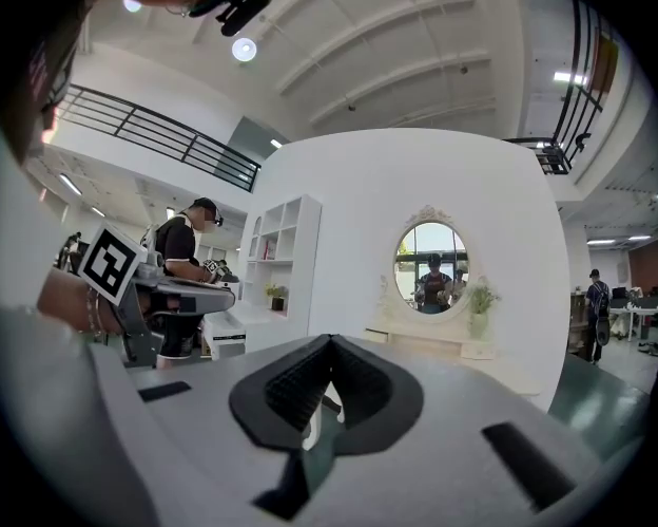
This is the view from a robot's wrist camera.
**Question:** Distance from camera: which is greater, pixel column 256, row 172 or pixel column 385, row 283?
**Answer:** pixel column 256, row 172

**Question:** Would pixel column 267, row 323 be farther from the viewpoint than pixel column 346, row 208? Answer yes or no.
**Answer:** no

**Question:** What's the depth of pixel column 269, row 287 in this frame?
**Answer:** 1.39m

**Question:** Could you figure out which of pixel column 356, row 297 and pixel column 249, row 137 is farther away?
**Answer:** pixel column 249, row 137

**Question:** For the log: distance between pixel column 249, row 137 and pixel column 385, row 283?
**Answer:** 5.16m

**Question:** Distance from pixel column 346, row 208 to pixel column 269, row 287?
**Answer:** 1.00m

